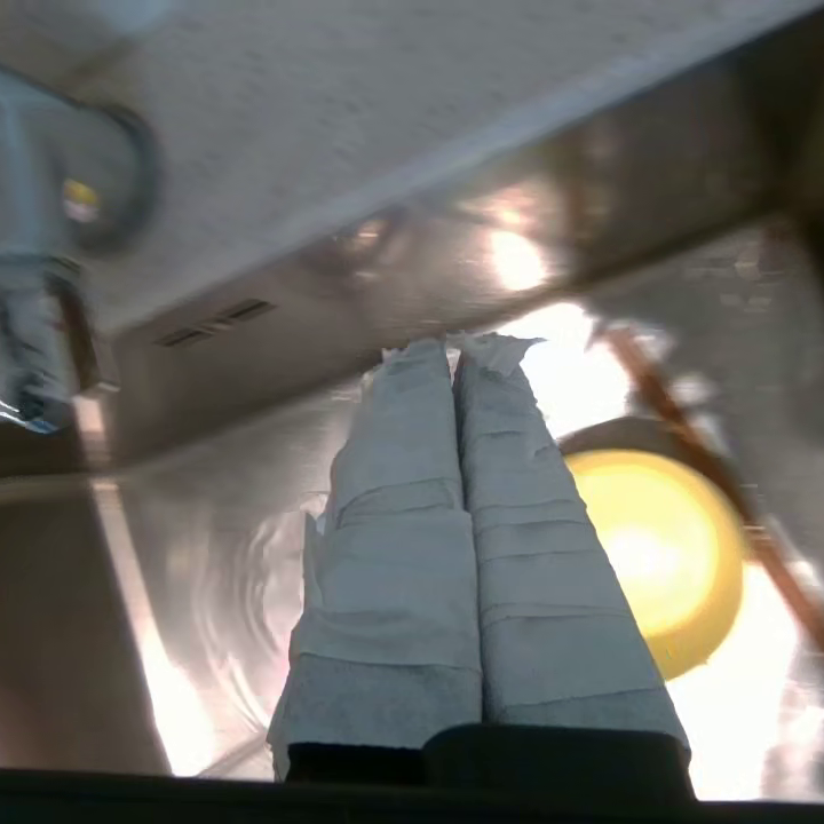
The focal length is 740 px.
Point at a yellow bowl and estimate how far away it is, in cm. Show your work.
Position in the image: (671, 530)
Edges: (634, 451), (720, 643)
Size in the image = √((720 - 634)² + (643 - 451)²) = 210 px
Actual size ≈ 10.7 cm
Distance = focal length × actual size / size in the image = 740 × 10.7 / 210 = 37.7 cm
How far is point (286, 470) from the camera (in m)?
0.485
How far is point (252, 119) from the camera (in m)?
0.245
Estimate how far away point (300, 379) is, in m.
0.425
